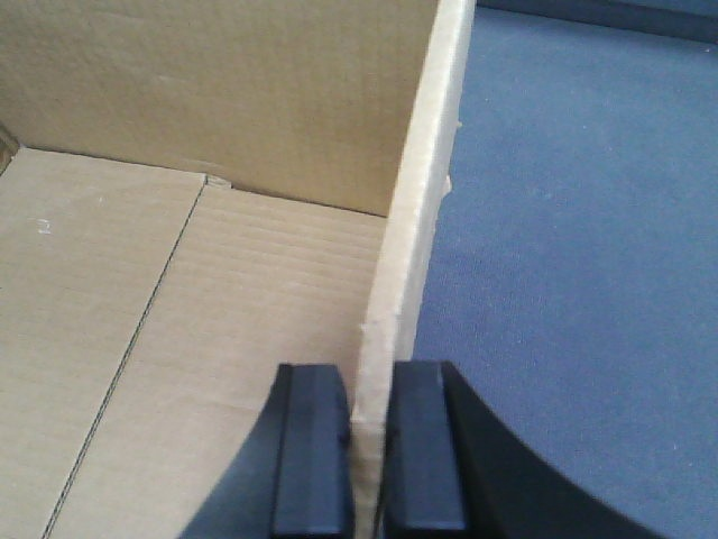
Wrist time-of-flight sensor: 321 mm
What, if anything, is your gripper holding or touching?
It is gripping the edge of a cardboard box's side wall.
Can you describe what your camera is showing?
Two dark gripper fingers are on either side of the wall of an open, empty-looking cardboard box, with a blue surface to the right.
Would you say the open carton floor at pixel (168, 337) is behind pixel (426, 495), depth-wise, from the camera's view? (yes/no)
Yes
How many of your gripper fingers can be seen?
Two fingers
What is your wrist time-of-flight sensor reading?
My wrist time-of-flight sensor reads 321 mm.
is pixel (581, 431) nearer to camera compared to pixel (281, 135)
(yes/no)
No
